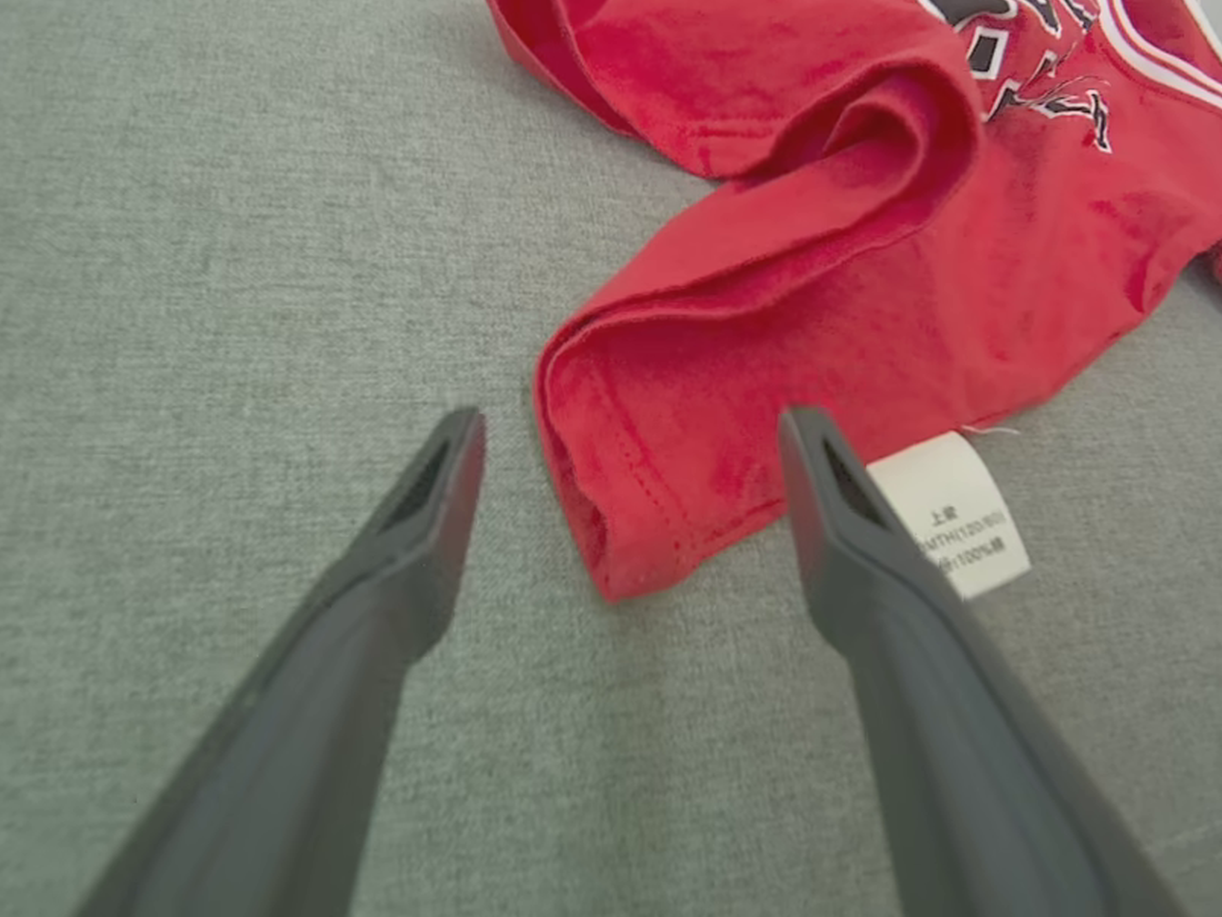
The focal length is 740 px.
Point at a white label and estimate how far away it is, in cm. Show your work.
Position in the image: (950, 516)
Edges: (912, 446), (1004, 584)
Span in pixels = sqrt((1004 - 912)^2 + (584 - 446)^2) = 166 px
Actual span ≈ 3.3 cm
Distance = focal length * actual span / span in pixels = 740 * 3.3 / 166 = 14.7 cm
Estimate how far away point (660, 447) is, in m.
0.141
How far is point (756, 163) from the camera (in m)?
0.188
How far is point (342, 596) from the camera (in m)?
0.073
